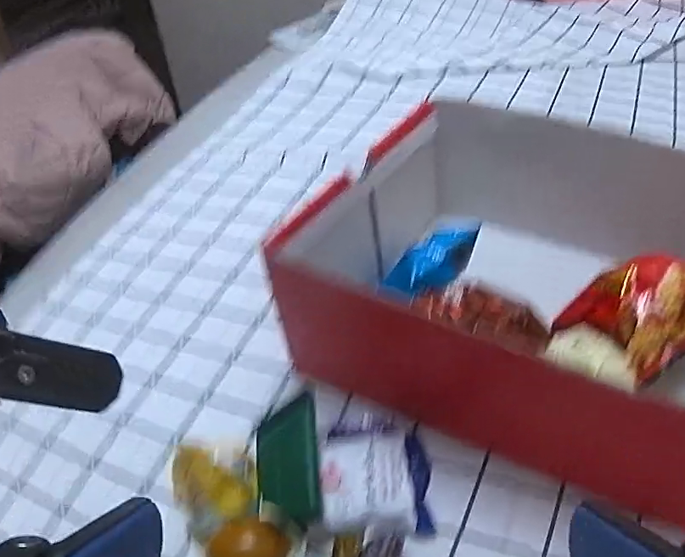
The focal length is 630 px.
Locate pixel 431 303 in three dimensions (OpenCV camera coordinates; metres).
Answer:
(0.054, 0.015, 0.383)

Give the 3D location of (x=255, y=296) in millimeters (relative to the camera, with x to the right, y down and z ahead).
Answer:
(-67, 14, 491)

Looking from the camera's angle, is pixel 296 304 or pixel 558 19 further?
pixel 558 19

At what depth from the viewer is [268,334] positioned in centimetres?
45.7

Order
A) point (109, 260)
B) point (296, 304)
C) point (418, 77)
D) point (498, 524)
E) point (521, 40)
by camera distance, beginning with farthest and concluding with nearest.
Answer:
point (521, 40), point (418, 77), point (109, 260), point (296, 304), point (498, 524)

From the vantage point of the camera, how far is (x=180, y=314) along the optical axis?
48.9 centimetres

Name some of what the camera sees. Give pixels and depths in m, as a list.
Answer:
- white-purple packet (374, 474): 0.337 m
- red-orange snack bag (655, 305): 0.340 m
- red box (510, 407): 0.308 m
- green packet (290, 459): 0.337 m
- amber round sweet (248, 548): 0.291 m

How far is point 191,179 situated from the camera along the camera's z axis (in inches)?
25.61

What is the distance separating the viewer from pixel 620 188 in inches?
16.71

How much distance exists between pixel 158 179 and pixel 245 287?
0.23m

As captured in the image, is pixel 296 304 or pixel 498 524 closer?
pixel 498 524

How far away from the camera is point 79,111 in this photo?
3.608 ft

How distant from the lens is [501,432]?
328 millimetres

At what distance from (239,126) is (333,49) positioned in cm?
24.2

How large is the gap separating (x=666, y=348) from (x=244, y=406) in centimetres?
27.0

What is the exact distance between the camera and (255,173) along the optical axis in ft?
2.09

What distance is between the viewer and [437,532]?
0.32 meters

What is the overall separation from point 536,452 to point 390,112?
47.6 centimetres
